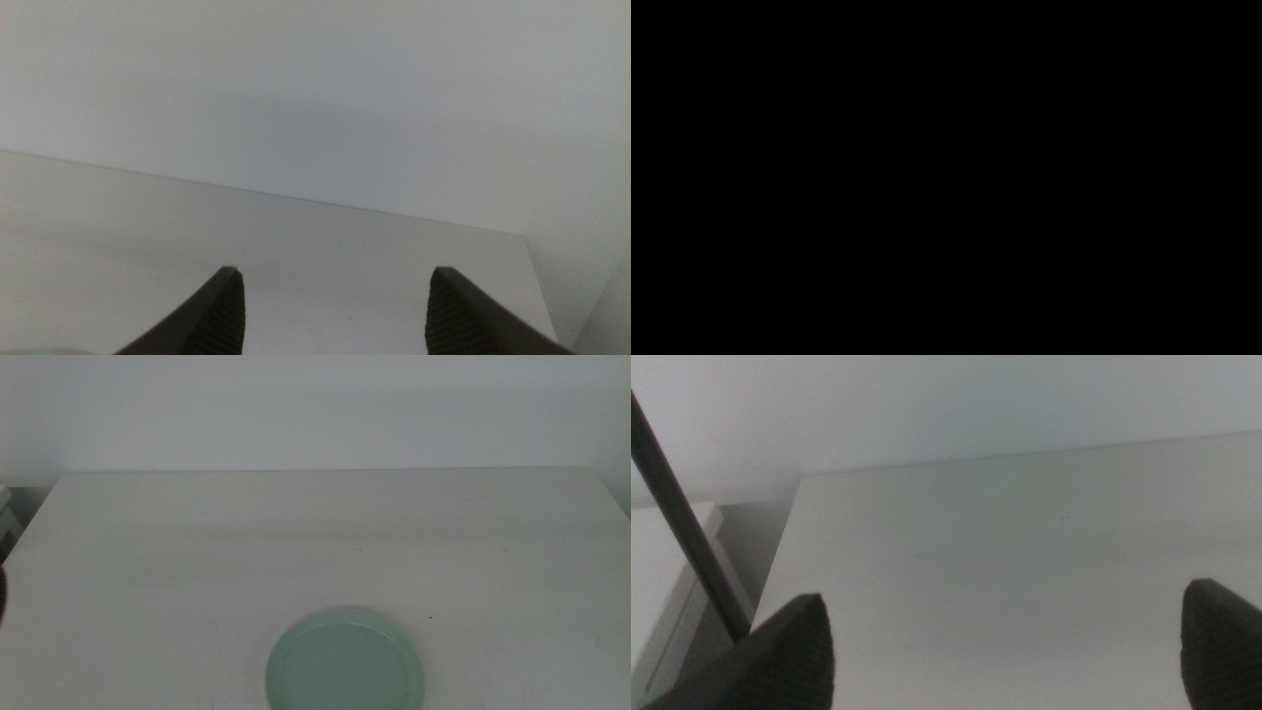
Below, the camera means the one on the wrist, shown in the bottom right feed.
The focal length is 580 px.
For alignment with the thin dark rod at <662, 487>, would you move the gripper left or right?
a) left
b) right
a)
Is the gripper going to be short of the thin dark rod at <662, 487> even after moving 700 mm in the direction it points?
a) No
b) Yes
a)
